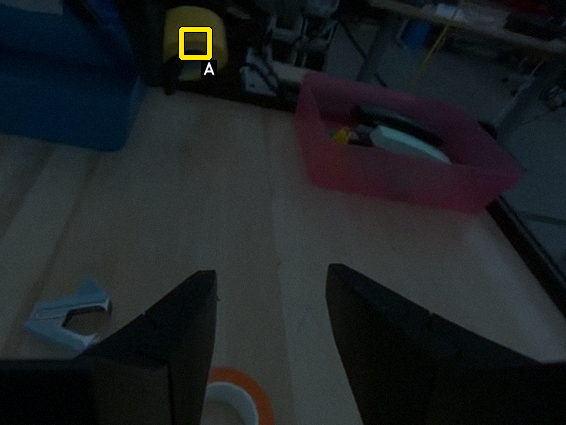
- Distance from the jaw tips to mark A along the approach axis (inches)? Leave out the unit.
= 7.3
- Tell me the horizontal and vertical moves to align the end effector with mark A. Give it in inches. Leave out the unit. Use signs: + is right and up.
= -1.5, 2.9
